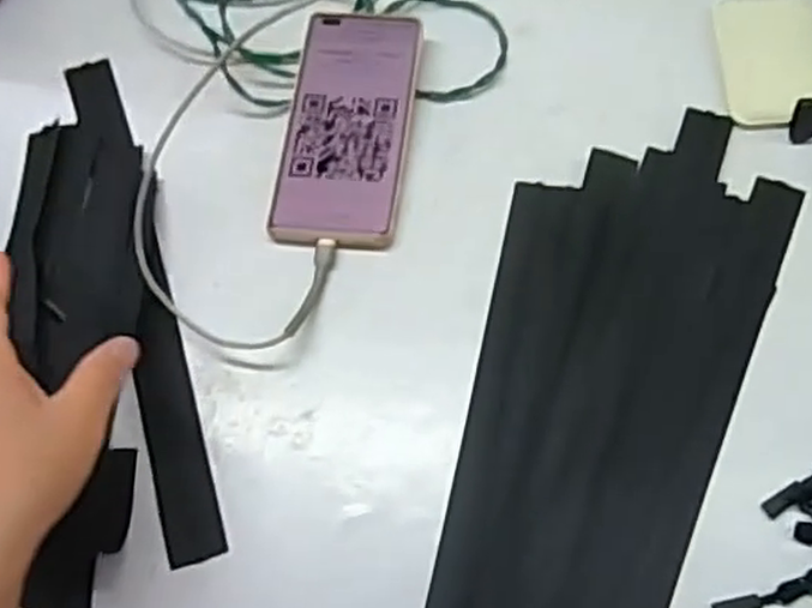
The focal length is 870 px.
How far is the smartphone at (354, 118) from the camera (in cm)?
55.3
